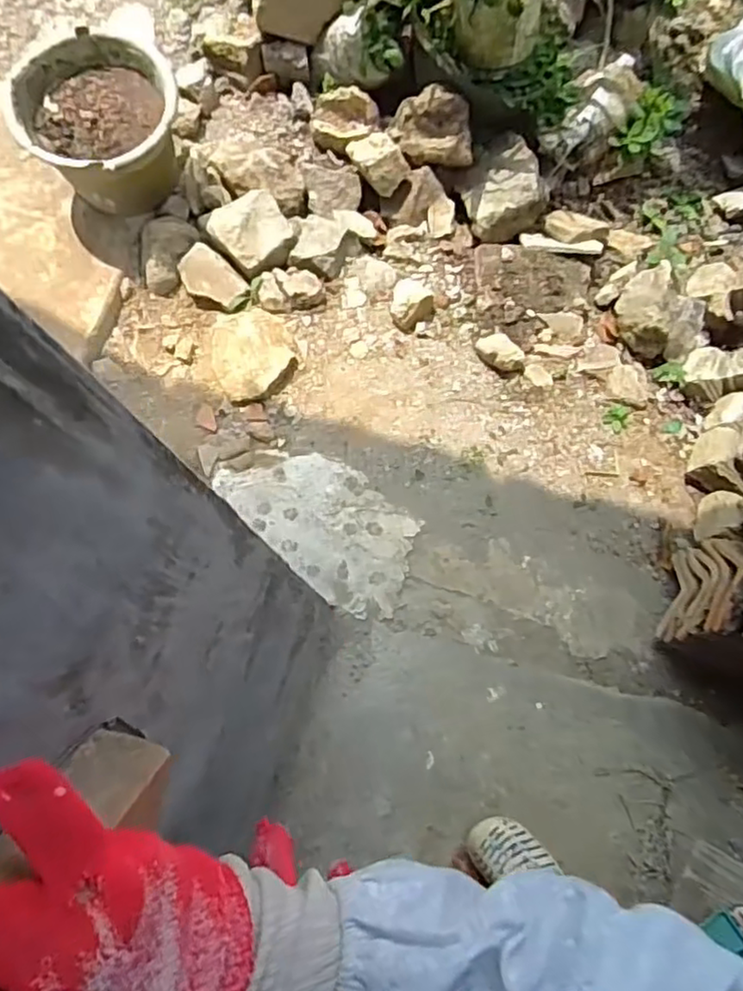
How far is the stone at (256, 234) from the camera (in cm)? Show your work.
Opposite edges: (242, 195), (279, 267)
True size ≈ 16.5 cm
Size in pixels = √((279 − 242)² + (267 − 195)²) = 81 px
Focal length ≈ 640 px
Depth = focal length × true size / size in pixels = 640 × 16.5 / 81 = 130.4 cm
